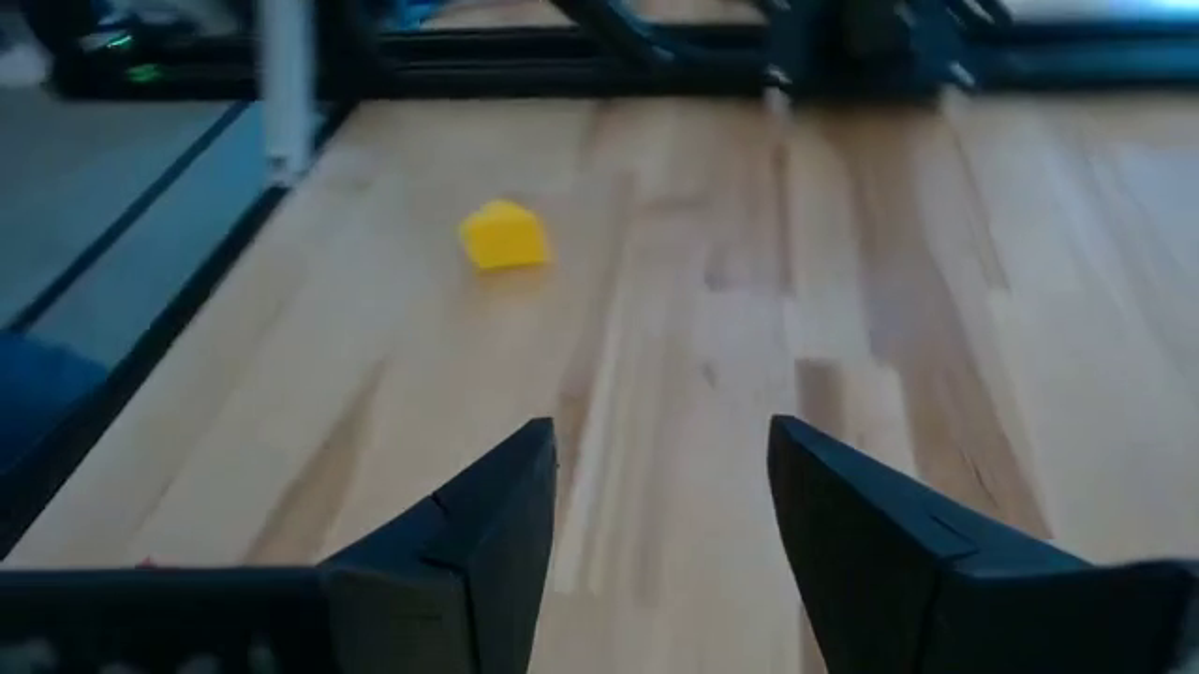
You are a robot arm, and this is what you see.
[request] What's the yellow block at (501, 233)'s width?
[reply] 4.3 cm
[request] What distance is the yellow block at (501, 233) from the camera at?
[reply] 31.1 cm
